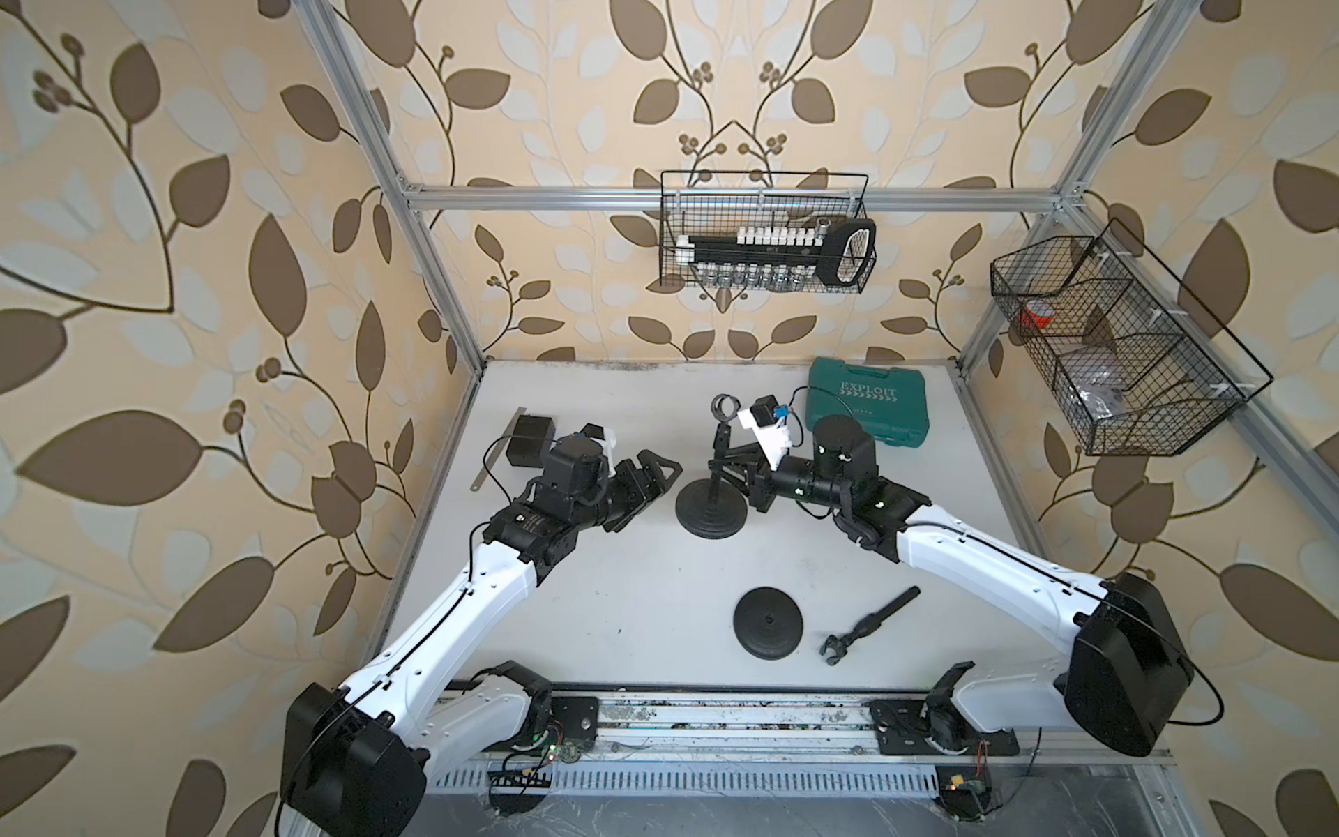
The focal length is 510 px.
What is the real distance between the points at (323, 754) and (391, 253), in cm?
80.8
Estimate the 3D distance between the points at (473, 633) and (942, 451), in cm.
95.7
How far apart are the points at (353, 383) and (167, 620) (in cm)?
40.5
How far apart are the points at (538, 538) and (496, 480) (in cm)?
14.8
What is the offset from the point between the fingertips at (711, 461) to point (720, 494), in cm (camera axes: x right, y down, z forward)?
1.6, 5.4, 4.3
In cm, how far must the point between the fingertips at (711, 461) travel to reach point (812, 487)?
15.4
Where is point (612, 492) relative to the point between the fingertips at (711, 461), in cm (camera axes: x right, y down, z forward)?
-13.2, 3.3, -7.4
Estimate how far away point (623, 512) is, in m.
0.68
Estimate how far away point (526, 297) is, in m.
1.11
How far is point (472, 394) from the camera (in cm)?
123.4
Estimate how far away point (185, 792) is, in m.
0.56
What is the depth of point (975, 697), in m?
0.61
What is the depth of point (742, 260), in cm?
86.8
